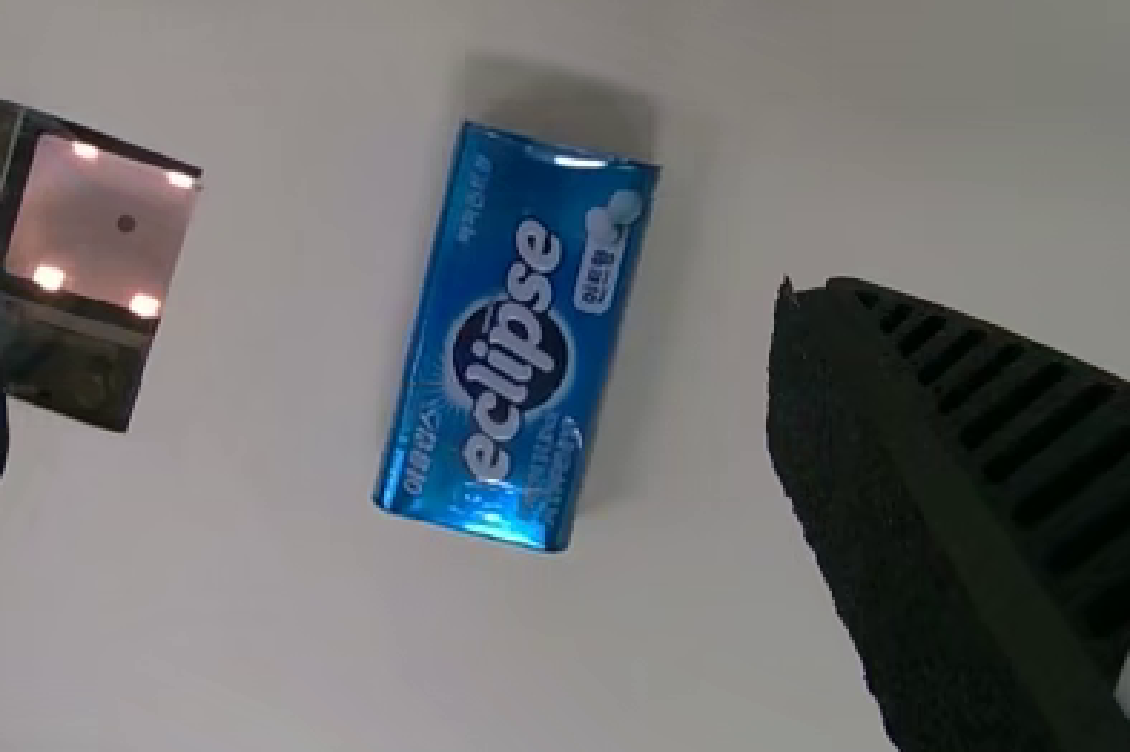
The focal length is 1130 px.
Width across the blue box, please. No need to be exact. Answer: 4 cm
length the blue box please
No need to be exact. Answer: 7 cm
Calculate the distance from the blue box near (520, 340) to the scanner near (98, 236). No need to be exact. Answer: 9 cm
